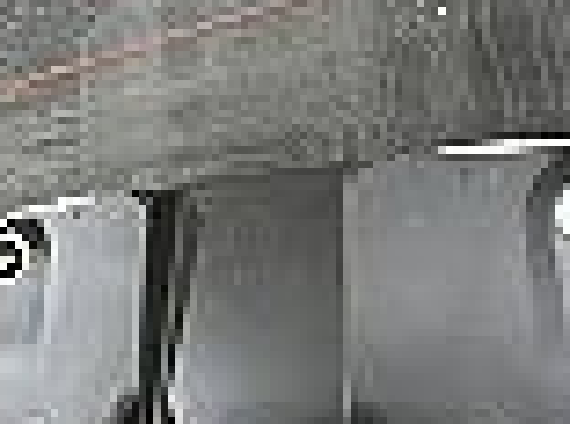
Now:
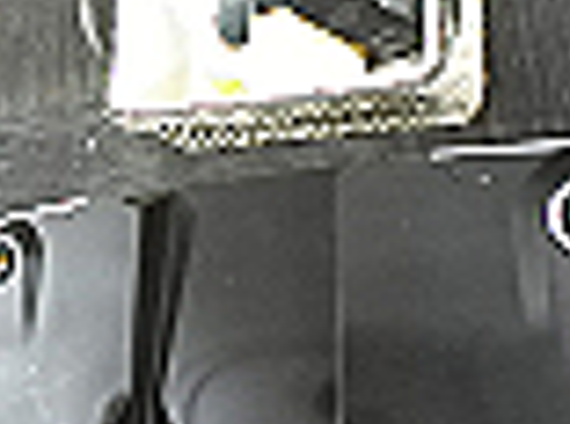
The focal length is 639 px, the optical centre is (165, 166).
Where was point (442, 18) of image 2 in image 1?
out of view
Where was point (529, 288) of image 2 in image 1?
moved
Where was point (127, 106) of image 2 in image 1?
out of view
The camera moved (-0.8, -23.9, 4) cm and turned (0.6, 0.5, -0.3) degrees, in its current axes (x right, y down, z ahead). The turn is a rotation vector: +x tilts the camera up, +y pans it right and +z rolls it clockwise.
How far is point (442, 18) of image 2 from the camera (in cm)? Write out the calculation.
In image 1: out of view, so can't triangulate
Depth by eye ≈ 57.9 cm
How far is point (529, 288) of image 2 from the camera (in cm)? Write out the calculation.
In image 1: it moved, so can't triangulate
Depth by eye ≈ 41.3 cm
